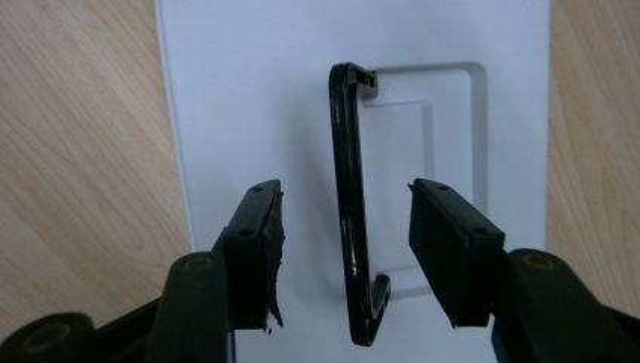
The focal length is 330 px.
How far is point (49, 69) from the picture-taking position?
0.15 m

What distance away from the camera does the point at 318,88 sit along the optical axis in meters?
0.15

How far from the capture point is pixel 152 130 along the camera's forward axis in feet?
0.54

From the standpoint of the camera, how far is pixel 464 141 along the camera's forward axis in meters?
0.17

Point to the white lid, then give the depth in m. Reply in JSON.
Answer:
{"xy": [249, 113], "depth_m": 0.155}

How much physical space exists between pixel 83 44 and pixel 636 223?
32.7 cm

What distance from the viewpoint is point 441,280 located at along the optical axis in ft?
0.27

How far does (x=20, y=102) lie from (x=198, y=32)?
0.09 meters

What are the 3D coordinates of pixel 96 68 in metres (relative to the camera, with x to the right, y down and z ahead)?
(-0.107, -0.054, 0.156)

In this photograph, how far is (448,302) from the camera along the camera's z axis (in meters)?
0.08

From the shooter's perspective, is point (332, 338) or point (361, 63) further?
point (332, 338)

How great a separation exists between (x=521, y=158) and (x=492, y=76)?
1.73 inches

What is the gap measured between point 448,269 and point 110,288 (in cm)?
17.5

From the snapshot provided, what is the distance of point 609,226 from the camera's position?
20.3 centimetres

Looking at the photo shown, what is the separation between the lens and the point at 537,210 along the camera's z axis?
17.3cm

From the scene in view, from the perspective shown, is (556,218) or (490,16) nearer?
(490,16)

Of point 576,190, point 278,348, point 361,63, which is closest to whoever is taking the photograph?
point 361,63

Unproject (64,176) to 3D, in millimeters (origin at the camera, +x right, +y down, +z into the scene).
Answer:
(-127, -2, 161)
